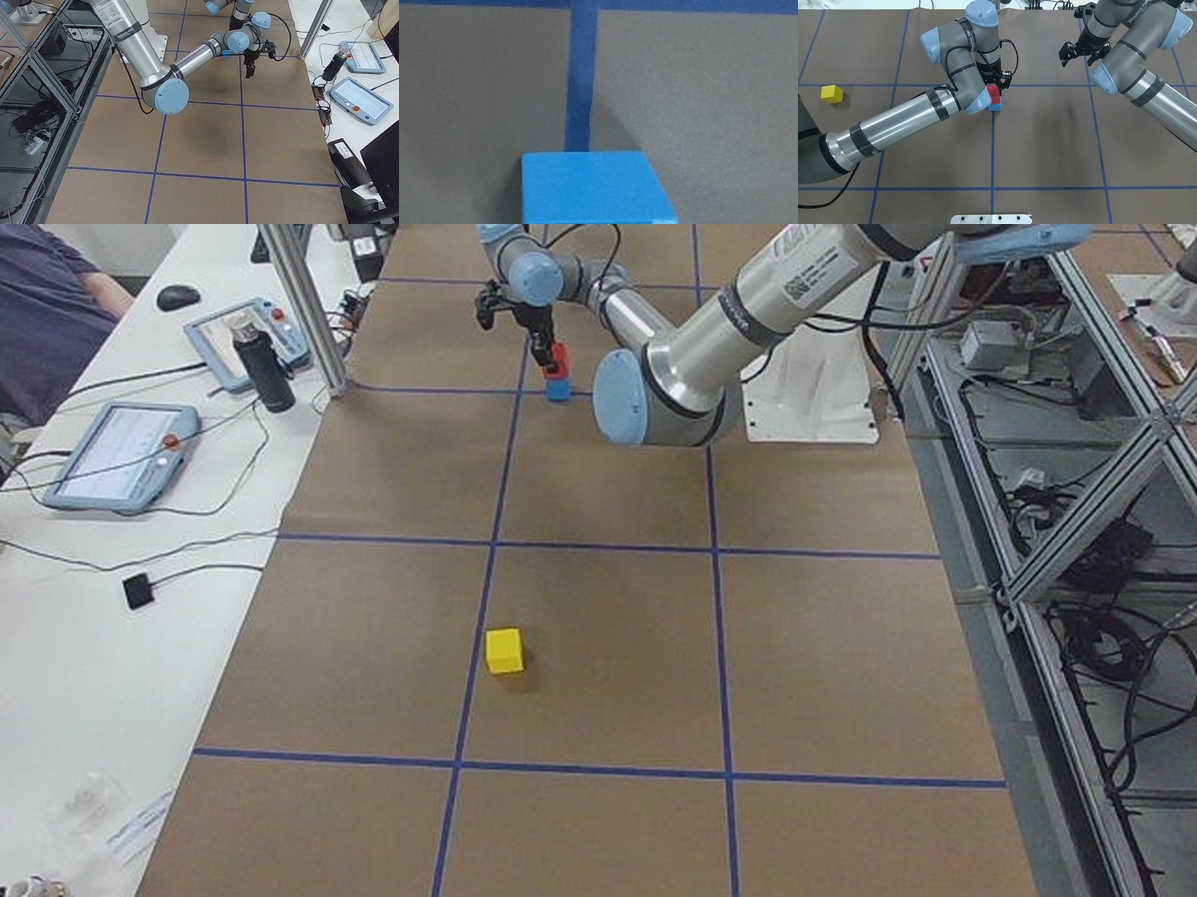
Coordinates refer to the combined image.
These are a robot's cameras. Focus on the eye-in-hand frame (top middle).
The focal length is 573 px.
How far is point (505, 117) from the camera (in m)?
0.219
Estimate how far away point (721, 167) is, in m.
0.231
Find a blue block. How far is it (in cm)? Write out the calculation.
Position in the image: (592, 193)
Opposite edges: (522, 194), (665, 194)
Apparent span = 665 - 522 = 143 px
Real span ≈ 4.8 cm
Depth = focal length * real span / apparent span = 573 * 4.8 / 143 = 19.2 cm
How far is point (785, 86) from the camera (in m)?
0.224
